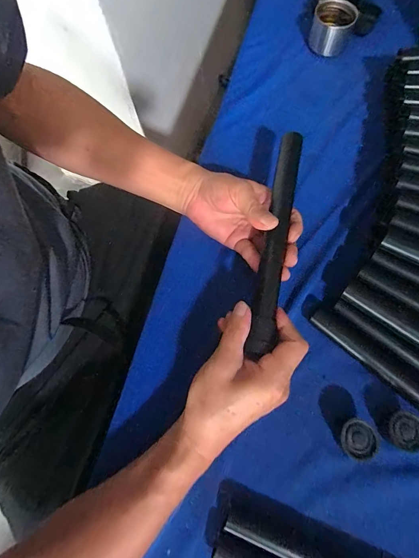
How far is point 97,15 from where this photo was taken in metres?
0.57

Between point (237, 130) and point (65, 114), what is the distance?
0.23 meters

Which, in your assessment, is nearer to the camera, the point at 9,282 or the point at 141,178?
the point at 9,282

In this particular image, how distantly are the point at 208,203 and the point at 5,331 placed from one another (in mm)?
227

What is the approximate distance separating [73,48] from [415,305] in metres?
0.79

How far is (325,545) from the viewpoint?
286mm

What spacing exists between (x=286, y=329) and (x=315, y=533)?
18.8 cm

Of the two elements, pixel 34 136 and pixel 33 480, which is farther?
pixel 33 480

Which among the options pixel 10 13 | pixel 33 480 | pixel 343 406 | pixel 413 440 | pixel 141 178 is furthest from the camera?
pixel 33 480

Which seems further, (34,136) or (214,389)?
(34,136)

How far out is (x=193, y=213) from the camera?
36.6cm

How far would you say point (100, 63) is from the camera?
661 mm

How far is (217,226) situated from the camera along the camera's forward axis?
1.184 ft

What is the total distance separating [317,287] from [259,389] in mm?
160

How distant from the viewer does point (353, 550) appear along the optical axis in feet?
0.94

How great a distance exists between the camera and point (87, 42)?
2.058ft

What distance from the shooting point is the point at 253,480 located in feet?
1.04

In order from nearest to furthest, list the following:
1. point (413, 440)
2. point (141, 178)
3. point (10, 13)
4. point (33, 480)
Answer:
point (10, 13) < point (413, 440) < point (141, 178) < point (33, 480)

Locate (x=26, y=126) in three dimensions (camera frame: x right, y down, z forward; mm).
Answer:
(-188, -159, 323)

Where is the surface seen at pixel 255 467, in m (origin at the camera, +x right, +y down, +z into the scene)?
(0.047, 0.192, 0.325)

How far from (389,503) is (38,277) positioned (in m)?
0.40

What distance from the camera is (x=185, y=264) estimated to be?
1.346 feet

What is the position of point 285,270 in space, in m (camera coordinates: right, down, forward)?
(0.078, -0.009, 0.314)
